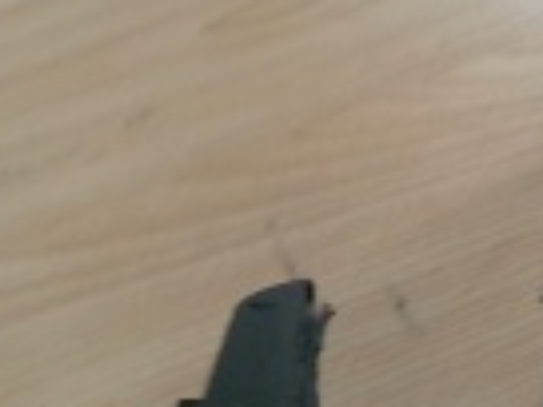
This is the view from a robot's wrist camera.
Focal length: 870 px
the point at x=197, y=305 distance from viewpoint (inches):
9
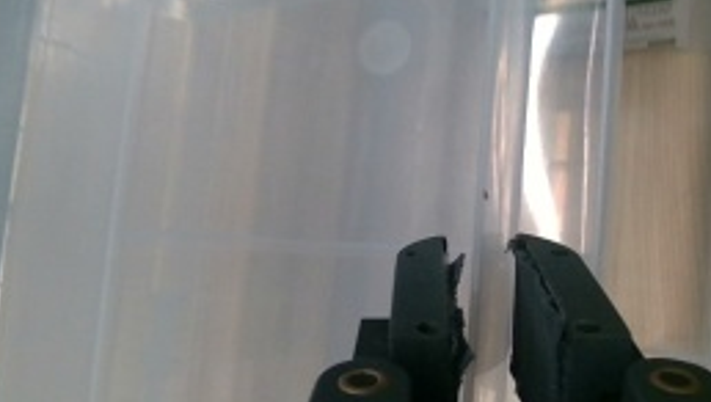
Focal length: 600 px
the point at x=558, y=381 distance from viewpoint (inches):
3
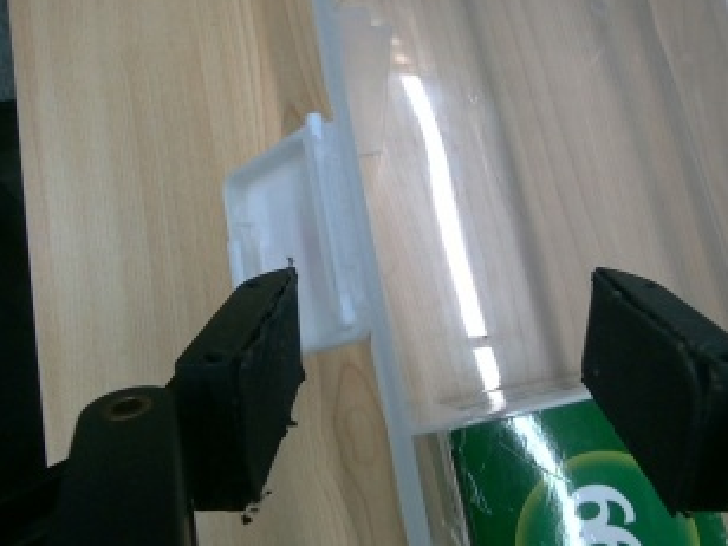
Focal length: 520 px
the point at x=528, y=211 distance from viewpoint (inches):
10
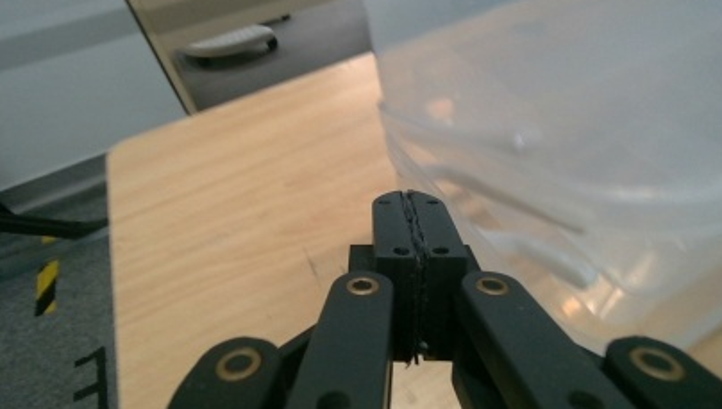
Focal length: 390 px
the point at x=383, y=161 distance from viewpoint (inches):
15
